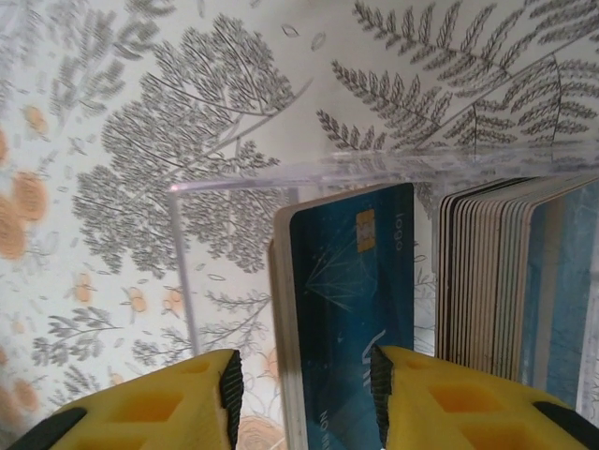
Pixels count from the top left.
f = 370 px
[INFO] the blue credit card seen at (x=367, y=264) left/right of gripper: right
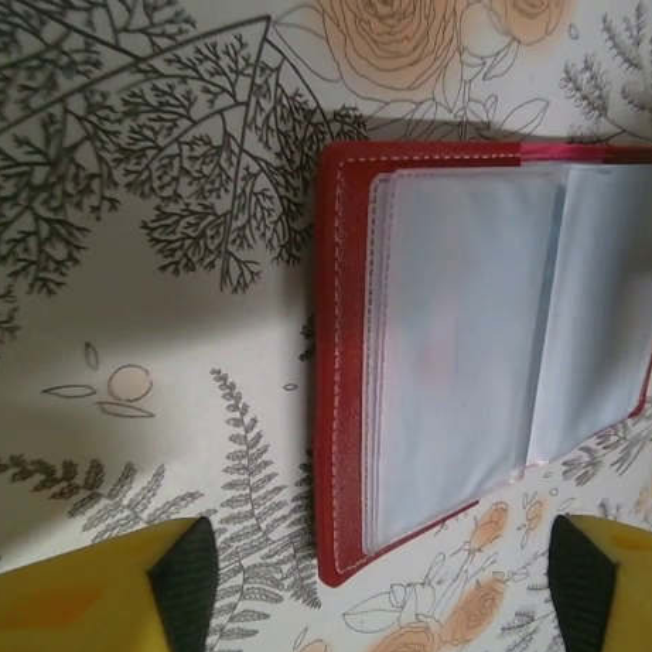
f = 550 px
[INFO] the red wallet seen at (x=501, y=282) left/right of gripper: right
